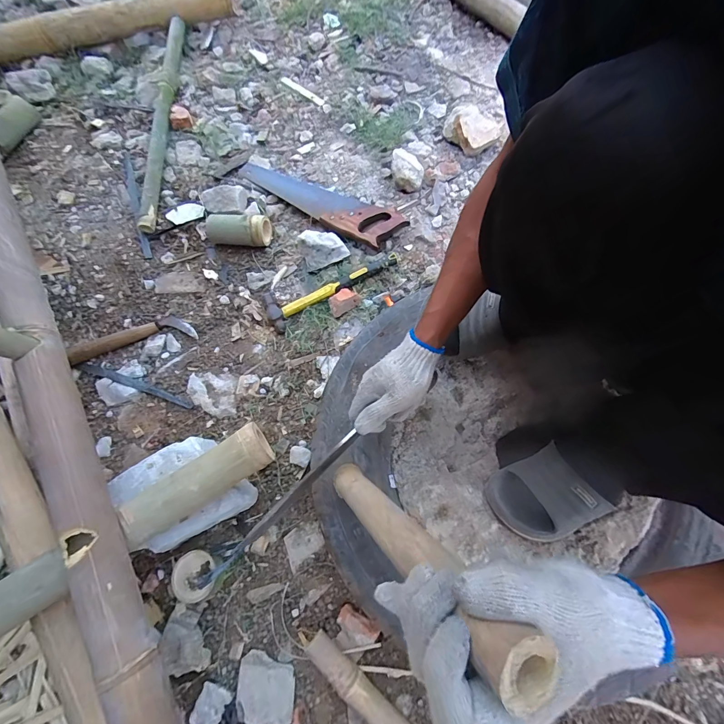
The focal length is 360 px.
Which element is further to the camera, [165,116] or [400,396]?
[165,116]

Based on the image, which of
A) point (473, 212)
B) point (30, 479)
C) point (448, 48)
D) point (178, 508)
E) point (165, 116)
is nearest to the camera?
point (473, 212)

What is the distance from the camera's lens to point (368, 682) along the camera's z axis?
53.4 centimetres

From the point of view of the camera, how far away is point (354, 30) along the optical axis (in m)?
1.11

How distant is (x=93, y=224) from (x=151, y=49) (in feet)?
2.17

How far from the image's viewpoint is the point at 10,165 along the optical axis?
3.121 ft

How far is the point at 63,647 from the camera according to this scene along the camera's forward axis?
0.53 meters

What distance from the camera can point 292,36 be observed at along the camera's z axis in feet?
3.70

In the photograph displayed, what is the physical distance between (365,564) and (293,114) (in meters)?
1.13

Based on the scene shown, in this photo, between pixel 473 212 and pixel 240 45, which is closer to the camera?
pixel 473 212

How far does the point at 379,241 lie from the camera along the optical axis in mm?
837

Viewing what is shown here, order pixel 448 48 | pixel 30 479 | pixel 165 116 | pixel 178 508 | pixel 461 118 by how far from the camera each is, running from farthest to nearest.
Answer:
pixel 448 48 > pixel 165 116 > pixel 461 118 > pixel 30 479 > pixel 178 508

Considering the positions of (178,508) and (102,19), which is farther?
(102,19)

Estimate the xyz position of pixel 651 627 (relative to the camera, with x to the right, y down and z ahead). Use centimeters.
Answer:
(17.1, 15.7, 21.3)

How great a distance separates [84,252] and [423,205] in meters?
0.81

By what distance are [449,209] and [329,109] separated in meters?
0.47

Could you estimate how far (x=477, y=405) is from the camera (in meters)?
0.57

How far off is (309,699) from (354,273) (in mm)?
767

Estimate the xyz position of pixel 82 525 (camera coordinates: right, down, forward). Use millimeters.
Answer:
(-367, 215, 472)

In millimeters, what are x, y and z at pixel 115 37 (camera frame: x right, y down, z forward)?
(-746, -980, 1085)

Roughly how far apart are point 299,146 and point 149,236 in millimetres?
454

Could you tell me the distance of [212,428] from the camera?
715 mm

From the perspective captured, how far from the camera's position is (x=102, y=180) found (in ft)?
2.99
